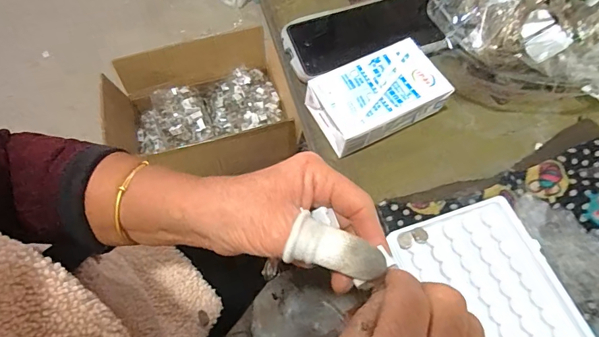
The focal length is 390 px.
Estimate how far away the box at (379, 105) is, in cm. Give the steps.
Edge pixels: (317, 124), (436, 67)
Real span: about 12.0 cm
Apparent span = sqrt((436 - 317)^2 + (124 - 67)^2) = 132 px
Distance from the camera = focal length * real span / apparent span = 390 * 12.0 / 132 = 35.5 cm
